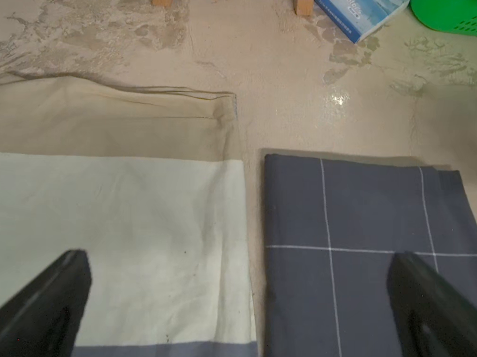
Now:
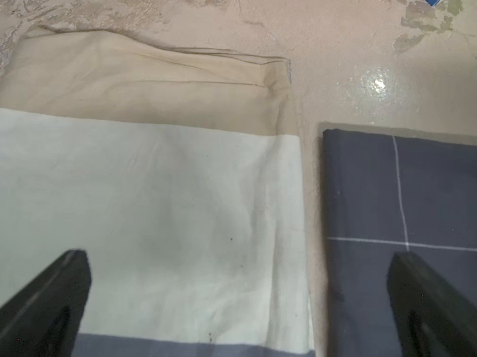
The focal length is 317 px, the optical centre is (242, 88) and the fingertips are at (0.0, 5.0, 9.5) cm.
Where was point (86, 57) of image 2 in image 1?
[54, 100]
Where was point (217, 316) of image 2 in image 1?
[173, 320]
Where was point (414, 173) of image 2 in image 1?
[337, 190]
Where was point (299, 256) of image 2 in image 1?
[242, 262]
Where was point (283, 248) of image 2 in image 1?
[229, 256]
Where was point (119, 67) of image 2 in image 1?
[84, 108]
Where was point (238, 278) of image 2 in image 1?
[191, 285]
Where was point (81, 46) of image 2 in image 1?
[50, 90]
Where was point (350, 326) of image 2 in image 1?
[281, 319]
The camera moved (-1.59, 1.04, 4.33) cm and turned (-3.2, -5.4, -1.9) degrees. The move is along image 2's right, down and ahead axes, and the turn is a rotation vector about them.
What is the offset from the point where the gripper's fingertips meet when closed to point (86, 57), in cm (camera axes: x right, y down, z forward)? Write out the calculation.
In image 1: (54, 100)
Lens distortion: small, but non-square pixels can throw off triangulation
Depth ≈ 22.3 cm
Right of the camera ≈ -11.0 cm
Down from the camera ≈ -2.0 cm
Offset = (right, down, depth) − fingertips = (-11.0, -2.0, 22.3) − (0.0, 5.0, 9.5) = (-11.0, -7.0, 12.8) cm
Would closing now pinch that exact spot? no
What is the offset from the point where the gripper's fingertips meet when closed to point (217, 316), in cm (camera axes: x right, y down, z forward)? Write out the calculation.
In image 1: (173, 320)
Lens distortion: small, but non-square pixels can throw off triangulation
Depth ≈ 18.5 cm
Right of the camera ≈ -1.5 cm
Down from the camera ≈ 12.5 cm
Offset = (right, down, depth) − fingertips = (-1.5, 12.5, 18.5) − (0.0, 5.0, 9.5) = (-1.5, 7.5, 9.0) cm
Would closing now pinch that exact spot? no
